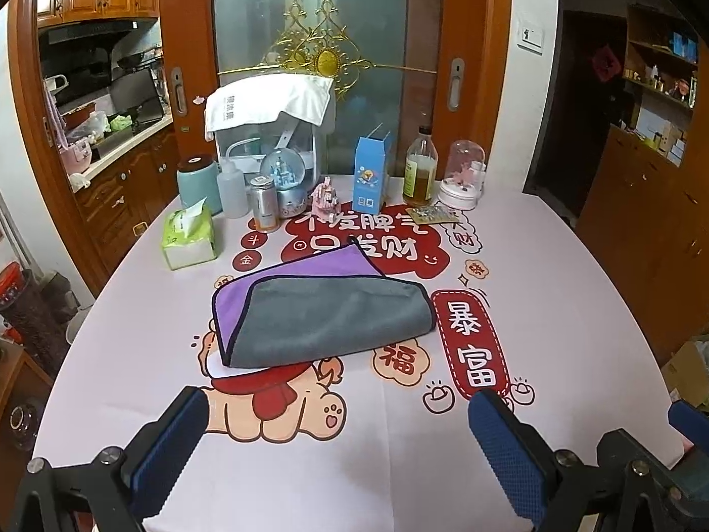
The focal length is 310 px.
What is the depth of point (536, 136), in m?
0.710
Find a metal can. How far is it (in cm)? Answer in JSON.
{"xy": [262, 186], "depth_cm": 56.4}
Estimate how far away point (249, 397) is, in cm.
37.7
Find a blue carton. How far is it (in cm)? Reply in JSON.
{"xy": [372, 149], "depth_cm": 57.5}
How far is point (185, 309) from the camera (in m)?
0.482
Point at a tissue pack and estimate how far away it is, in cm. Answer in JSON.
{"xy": [189, 242], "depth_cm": 52.6}
